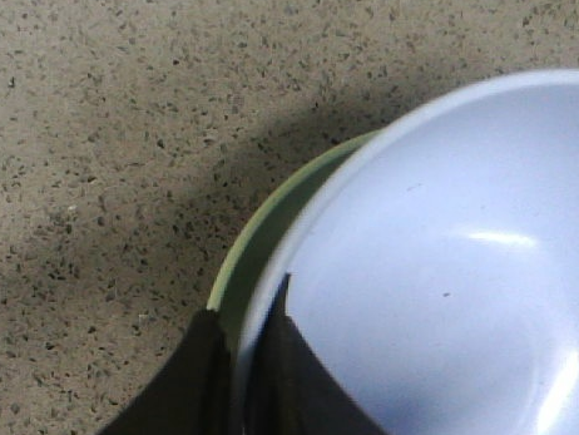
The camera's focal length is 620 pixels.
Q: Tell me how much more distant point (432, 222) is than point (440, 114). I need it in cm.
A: 2.9 cm
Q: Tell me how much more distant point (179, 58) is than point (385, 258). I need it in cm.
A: 5.4 cm
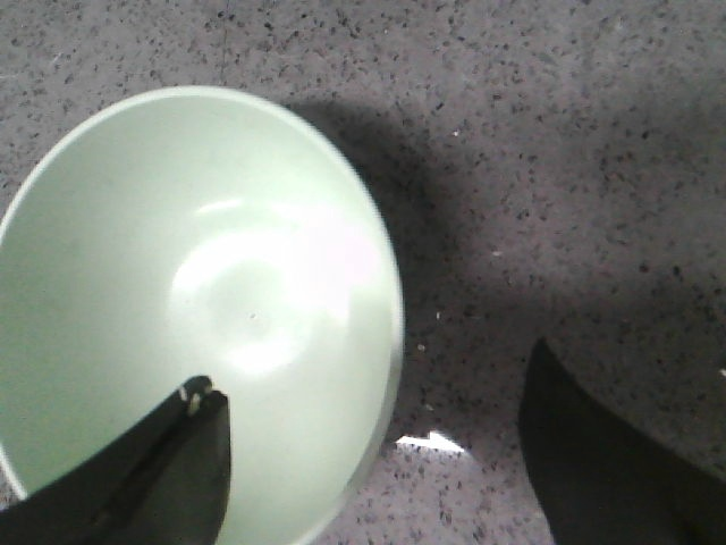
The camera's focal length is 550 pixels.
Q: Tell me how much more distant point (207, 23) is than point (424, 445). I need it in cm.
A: 4.0 cm
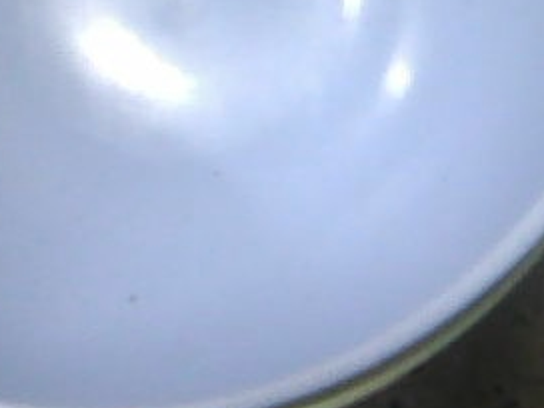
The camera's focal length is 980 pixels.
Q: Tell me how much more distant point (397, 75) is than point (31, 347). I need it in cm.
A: 3.5 cm
